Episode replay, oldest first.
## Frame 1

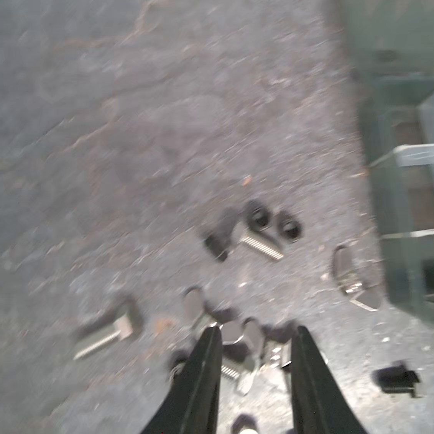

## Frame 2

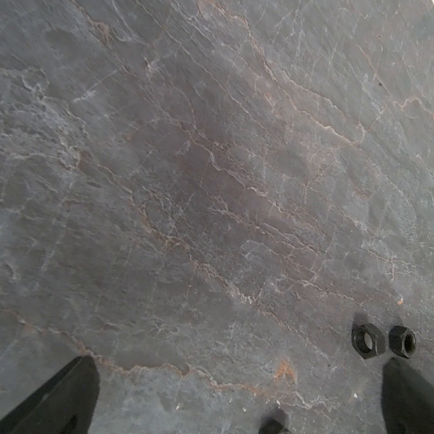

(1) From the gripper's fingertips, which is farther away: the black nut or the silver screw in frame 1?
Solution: The black nut
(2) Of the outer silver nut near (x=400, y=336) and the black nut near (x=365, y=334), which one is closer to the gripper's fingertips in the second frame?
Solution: The black nut
